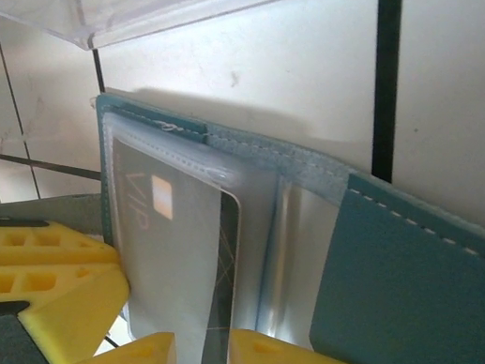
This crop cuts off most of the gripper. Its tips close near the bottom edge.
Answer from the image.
[request] To get my fingers lined up with the card holder at (410, 267), which way and how far do I move sideways, in cm?
[reply] Right by 3.4 centimetres.
[request] How far off is the card holder at (410, 267) from whoever took this picture, in cm?
[reply] ~6.1 centimetres.
